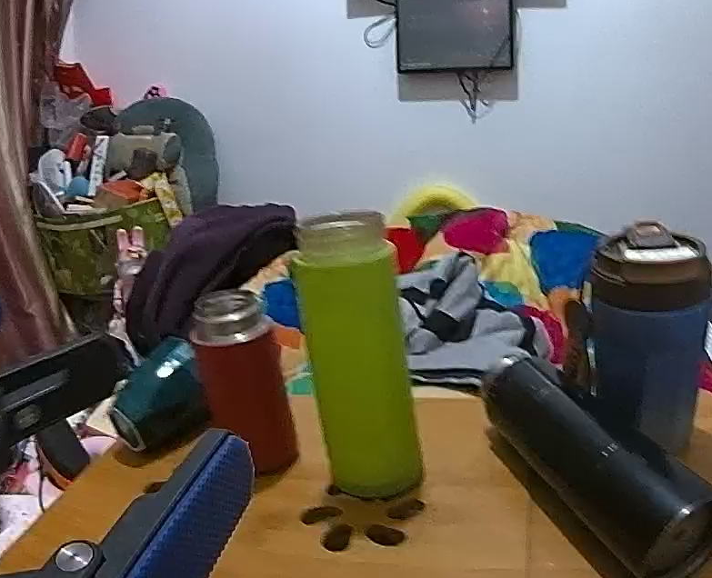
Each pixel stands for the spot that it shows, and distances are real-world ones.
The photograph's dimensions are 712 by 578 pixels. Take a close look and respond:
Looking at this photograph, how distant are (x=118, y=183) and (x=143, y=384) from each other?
68.90 inches

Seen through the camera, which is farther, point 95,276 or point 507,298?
point 95,276

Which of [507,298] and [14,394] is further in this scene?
[507,298]

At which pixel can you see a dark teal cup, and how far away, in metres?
(160, 396), 0.446 metres

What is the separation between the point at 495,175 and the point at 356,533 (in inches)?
69.68

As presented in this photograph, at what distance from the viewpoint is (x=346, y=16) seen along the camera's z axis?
1.890 metres

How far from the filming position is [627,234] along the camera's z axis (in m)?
0.339

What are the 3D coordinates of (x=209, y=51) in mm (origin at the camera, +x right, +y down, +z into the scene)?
(-630, -937, 2083)

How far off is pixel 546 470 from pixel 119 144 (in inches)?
85.23

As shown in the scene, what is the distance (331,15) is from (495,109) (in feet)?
2.308

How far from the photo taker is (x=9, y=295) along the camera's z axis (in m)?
1.810

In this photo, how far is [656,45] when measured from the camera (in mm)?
1594

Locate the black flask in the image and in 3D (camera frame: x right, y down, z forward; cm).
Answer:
(606, 469), at (12.8, 9.7, 26.5)

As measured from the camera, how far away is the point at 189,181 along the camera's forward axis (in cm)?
207.4

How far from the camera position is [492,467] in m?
0.374

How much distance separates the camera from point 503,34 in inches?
66.74

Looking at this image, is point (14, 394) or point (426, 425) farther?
point (426, 425)

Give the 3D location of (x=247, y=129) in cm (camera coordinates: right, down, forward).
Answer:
(-44.6, -61.9, 214.4)

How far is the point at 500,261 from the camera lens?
1.022m
